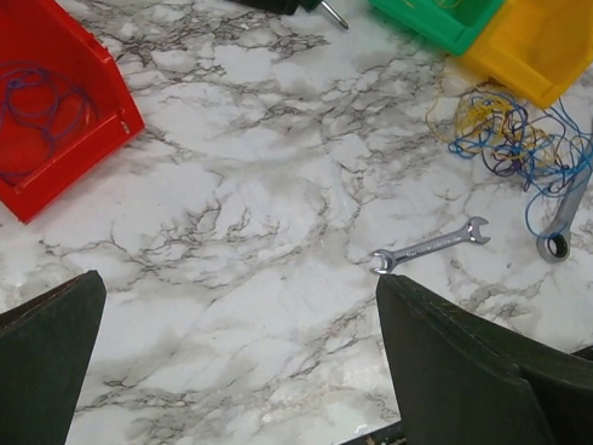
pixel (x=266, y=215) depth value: 42.7 centimetres.
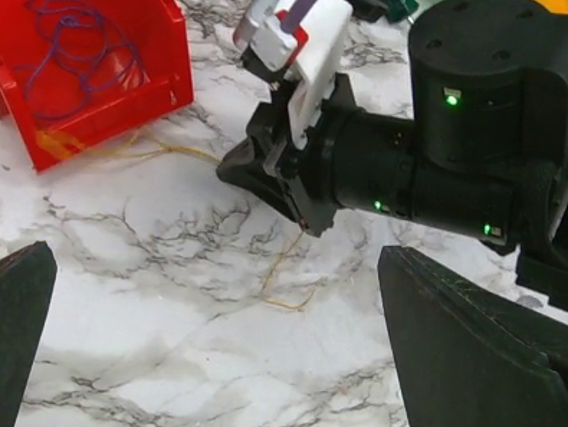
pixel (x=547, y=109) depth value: 22.6 centimetres.
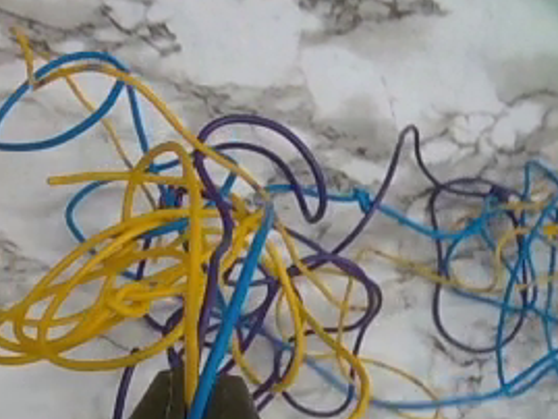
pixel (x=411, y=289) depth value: 30.4 centimetres.
